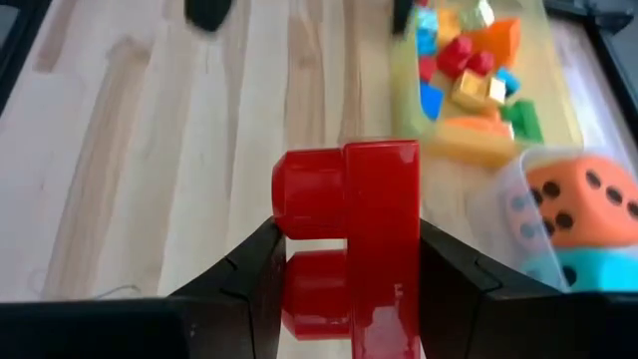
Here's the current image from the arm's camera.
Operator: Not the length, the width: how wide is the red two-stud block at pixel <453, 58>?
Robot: around 31 millimeters
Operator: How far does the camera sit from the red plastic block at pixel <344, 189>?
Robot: around 83 millimeters
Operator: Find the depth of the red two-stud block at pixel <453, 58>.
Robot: around 387 millimeters
